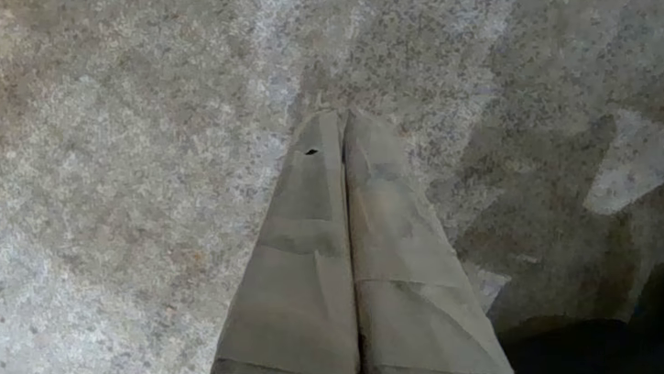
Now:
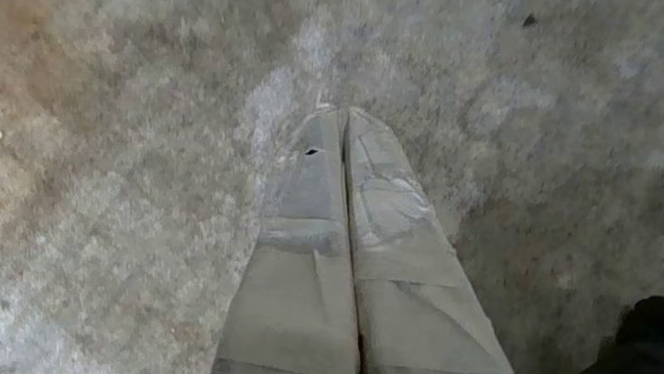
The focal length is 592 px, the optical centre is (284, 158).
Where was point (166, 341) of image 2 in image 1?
[162, 263]
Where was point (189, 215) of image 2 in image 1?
[179, 127]
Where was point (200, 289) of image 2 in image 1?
[197, 209]
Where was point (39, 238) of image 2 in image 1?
[9, 153]
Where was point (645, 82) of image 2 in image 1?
out of view
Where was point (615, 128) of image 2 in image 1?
out of view
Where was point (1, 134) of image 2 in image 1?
out of view
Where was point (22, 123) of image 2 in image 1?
out of view
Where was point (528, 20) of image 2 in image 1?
out of view
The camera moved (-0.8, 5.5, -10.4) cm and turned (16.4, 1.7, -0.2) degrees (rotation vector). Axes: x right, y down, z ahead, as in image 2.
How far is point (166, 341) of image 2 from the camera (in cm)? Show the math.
Same point in image 1: (162, 263)
Lens distortion: small
With the camera's turn undone = (162, 263) rotated by (-16.4, -1.7, 0.2) degrees = (130, 454)
Parallax in y = 454 - 341 = 113 px
Pixels from centre = 454 - 158 = 296 px
Depth = (focal length * move down - pixels from centre * move ahead) / parallax = (592 * 5.5 - 296 * (-10.4)) / 113 = (3256 - (-3078.4)) / 113 = 6334.4 / 113 = 56.1 cm
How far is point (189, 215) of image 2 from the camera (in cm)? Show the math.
Same point in image 1: (179, 127)
Lens distortion: small
With the camera's turn undone = (179, 127) rotated by (-16.4, -1.7, 0.2) degrees = (157, 299)
Parallax in y = 299 - 215 = 84 px
Pixels from centre = 299 - 158 = 141 px
Depth = (focal length * move down - pixels from centre * move ahead) / parallax = (592 * 5.5 - 141 * (-10.4)) / 84 = (3256 - (-1466.4)) / 84 = 4722.4 / 84 = 56.2 cm
